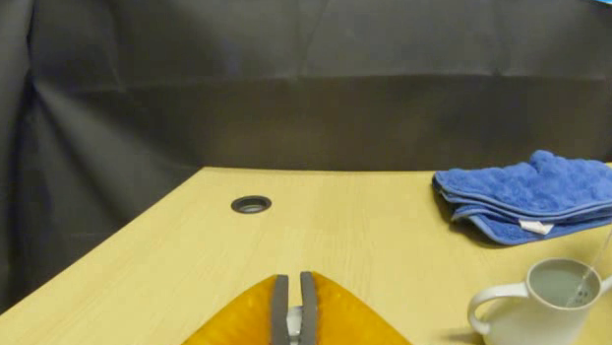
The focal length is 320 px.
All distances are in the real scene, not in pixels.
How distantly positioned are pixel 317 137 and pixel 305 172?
83 millimetres

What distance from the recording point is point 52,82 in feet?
1.557

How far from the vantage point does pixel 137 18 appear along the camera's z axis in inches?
17.65

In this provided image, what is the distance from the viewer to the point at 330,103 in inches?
20.08

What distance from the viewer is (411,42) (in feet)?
1.471

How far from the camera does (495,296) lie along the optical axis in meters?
0.166

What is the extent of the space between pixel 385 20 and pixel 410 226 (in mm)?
358

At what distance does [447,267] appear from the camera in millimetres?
299

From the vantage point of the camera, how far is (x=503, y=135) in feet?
1.605

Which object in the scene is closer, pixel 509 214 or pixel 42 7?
pixel 509 214

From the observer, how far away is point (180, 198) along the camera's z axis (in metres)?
0.480

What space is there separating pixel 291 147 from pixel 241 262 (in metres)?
0.287

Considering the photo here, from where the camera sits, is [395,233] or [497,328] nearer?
[497,328]

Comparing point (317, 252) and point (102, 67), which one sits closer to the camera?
point (317, 252)

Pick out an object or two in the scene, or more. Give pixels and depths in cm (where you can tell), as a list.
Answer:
- blue cloth (537, 195): 35.2 cm
- teapot (532, 313)
- table (350, 231): 38.9 cm

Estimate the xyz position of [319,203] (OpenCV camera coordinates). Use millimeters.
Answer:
(20, 53, 470)

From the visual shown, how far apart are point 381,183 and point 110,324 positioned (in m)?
0.455

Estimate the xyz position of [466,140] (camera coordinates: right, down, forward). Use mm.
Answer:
(285, -57, 504)
